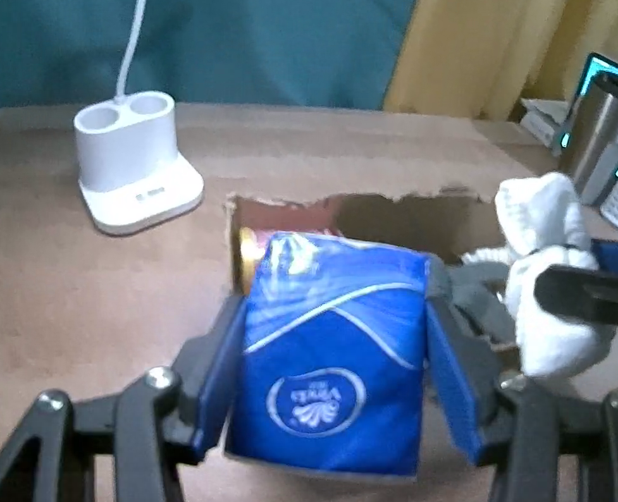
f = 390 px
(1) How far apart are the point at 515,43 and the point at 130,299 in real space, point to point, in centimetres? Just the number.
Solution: 57.3
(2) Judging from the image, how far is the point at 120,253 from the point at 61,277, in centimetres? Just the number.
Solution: 5.1
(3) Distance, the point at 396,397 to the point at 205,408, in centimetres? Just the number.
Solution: 5.3
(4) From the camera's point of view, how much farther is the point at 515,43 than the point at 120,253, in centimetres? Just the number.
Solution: 17.4
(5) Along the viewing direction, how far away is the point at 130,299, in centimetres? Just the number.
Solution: 24.6
